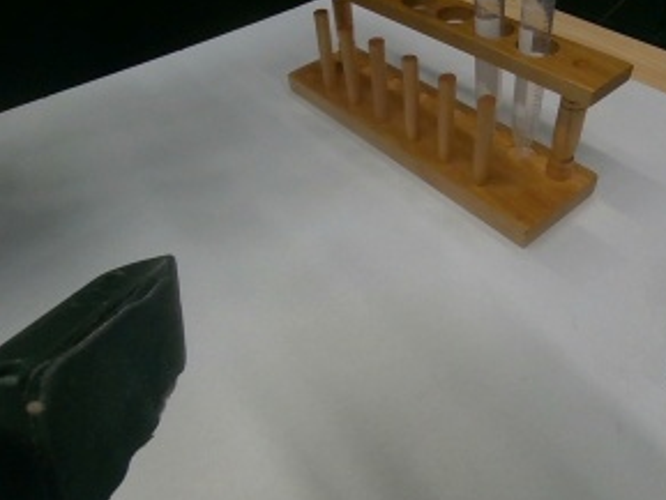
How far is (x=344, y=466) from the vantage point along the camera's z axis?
0.691 ft

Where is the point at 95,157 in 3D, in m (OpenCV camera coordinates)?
(-0.175, -0.068, 0.386)

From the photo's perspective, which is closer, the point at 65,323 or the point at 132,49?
the point at 65,323

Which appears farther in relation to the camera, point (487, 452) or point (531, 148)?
point (531, 148)

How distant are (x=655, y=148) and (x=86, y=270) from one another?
1.209 feet

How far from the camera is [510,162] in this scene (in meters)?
0.302

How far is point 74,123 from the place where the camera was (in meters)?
0.422

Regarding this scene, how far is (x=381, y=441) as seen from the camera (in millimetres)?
216

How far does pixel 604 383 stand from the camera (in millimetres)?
217

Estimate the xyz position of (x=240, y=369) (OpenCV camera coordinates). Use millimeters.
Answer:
(-44, 58, 249)

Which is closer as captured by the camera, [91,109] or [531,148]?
[531,148]

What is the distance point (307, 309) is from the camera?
26.8 cm

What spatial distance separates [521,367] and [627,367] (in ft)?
0.159

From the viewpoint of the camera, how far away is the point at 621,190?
0.969ft

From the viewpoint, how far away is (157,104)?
428mm

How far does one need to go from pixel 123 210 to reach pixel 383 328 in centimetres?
19.5

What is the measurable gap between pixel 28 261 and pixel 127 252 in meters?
0.060
